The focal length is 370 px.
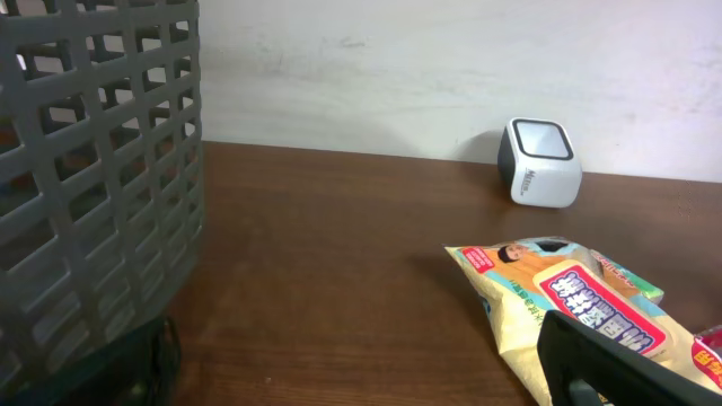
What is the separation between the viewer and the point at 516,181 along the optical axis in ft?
1.621

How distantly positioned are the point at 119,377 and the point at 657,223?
619mm

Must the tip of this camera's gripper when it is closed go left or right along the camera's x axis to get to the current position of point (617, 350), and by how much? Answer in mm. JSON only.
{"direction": "right", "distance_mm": 53}

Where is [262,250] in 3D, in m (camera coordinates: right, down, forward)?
(-0.105, 0.050, 0.386)

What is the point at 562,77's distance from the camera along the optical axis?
55.5 centimetres

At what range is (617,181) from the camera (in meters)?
0.605

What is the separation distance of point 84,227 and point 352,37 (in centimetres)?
45.9

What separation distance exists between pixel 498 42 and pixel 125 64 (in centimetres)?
50.0

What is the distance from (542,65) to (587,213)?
0.753 ft

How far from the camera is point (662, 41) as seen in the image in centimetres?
52.3

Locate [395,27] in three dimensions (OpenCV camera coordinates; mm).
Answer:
(49, -257, 532)

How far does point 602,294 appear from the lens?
0.947 ft

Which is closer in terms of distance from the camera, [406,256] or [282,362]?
[282,362]

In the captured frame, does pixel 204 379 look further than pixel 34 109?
Yes

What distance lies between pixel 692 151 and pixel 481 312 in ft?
1.810

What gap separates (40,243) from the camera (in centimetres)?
16.9

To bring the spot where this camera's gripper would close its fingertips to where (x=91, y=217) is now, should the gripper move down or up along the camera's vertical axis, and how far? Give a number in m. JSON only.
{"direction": "up", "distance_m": 0.027}

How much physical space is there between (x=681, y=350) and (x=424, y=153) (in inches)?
17.60

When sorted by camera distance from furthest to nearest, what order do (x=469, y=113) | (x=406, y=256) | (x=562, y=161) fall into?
(x=469, y=113)
(x=562, y=161)
(x=406, y=256)

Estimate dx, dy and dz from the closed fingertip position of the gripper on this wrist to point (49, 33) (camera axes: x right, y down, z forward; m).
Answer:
(-0.123, -0.101, 0.049)

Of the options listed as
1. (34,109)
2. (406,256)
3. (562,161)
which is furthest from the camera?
(562,161)

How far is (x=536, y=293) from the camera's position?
0.979 ft

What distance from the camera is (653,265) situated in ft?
1.359

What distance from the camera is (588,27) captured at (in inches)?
20.42

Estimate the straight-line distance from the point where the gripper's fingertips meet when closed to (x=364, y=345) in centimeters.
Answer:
21.5

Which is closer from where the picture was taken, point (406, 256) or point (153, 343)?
point (153, 343)

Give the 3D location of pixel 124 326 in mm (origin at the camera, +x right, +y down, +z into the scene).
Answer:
(-156, 81, 239)
